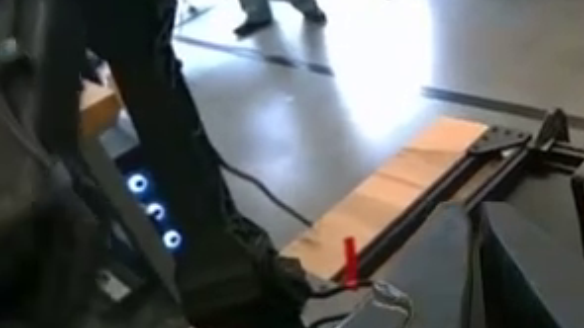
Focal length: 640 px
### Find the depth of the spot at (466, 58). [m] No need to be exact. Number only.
2.89

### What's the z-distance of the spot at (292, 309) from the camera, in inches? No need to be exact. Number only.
23

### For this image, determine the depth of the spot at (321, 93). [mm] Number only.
3108

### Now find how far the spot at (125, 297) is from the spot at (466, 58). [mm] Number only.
1822

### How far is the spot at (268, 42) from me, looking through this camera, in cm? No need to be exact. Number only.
403

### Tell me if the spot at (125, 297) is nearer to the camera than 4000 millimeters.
yes

